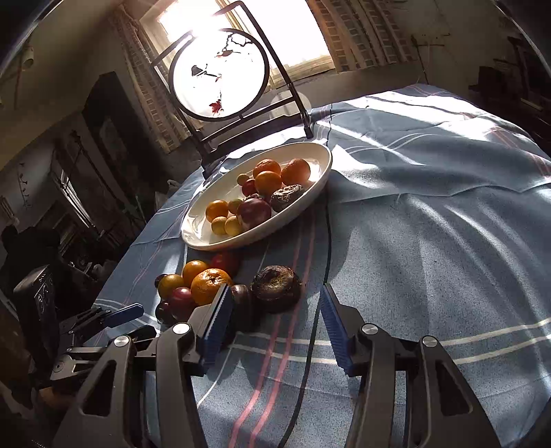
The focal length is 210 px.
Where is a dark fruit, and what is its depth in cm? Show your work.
Position in the image: (276, 288)
Edges: (256, 299), (298, 277)
Size in pixels = sqrt((298 - 256)^2 + (299 - 277)^2) = 47 px
Physical size: about 3.8 cm
Distance = focal length * physical size / size in pixels = 210 * 3.8 / 47 = 17.0 cm
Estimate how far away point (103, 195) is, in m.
1.792
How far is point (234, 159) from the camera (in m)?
0.607
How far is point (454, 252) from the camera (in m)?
0.122
